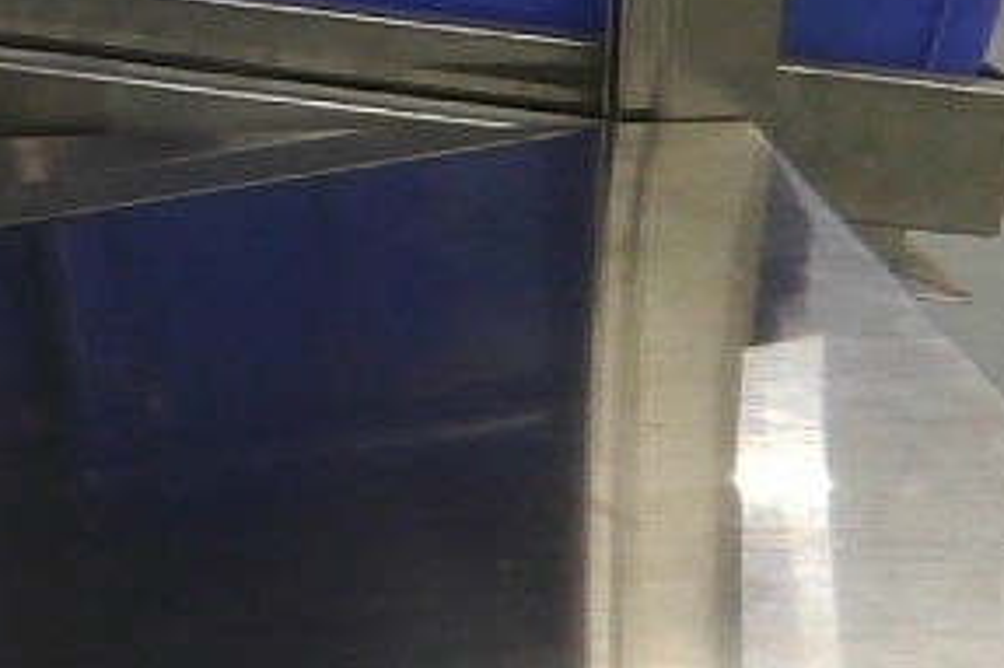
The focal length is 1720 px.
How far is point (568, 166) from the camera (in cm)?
80.6
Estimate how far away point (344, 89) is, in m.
0.754
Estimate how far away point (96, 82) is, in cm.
71.8
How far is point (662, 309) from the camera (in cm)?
73.4
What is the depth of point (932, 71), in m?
0.783
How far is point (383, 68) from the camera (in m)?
0.754
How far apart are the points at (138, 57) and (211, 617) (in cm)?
43.8
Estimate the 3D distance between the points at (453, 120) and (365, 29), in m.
0.055
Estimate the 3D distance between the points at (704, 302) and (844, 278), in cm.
15.4
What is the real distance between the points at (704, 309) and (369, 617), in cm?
41.3
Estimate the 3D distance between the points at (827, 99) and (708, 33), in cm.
9.6
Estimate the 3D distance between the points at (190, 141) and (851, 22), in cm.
30.8
